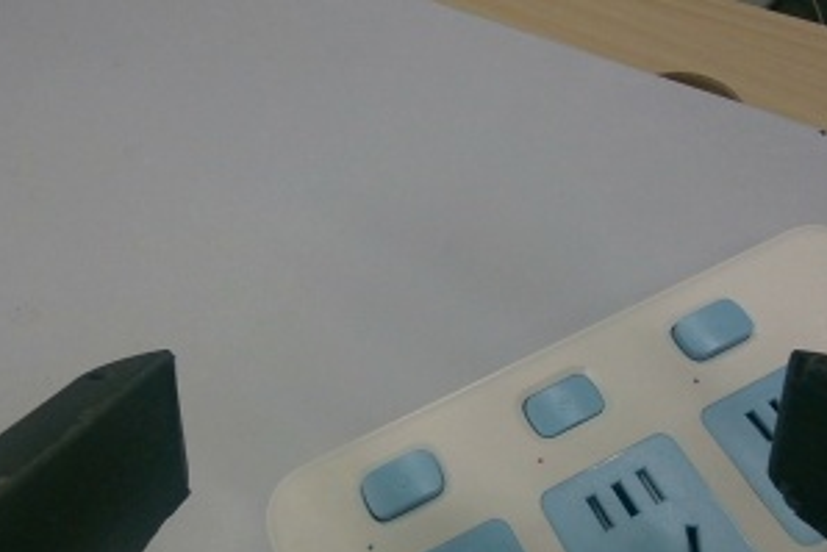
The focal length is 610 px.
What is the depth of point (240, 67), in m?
0.273
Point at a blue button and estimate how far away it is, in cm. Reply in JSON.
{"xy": [567, 403], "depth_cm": 14.3}
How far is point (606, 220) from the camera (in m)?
0.207
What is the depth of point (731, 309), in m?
0.148
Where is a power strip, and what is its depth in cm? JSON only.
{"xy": [553, 522], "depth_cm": 12.9}
